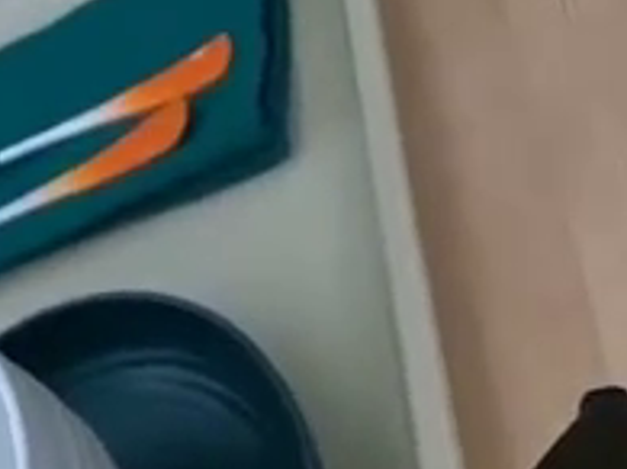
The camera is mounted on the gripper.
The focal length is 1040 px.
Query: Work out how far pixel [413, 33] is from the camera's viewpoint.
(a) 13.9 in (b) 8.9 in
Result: a
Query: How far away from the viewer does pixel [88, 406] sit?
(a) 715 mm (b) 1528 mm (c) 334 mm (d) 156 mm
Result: c
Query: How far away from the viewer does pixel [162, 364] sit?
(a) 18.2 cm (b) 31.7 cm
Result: b
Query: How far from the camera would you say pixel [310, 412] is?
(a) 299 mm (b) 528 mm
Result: a
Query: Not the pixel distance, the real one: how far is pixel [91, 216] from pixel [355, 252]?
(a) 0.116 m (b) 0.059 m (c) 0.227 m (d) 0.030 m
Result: a
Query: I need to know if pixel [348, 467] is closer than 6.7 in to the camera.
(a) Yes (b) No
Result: b
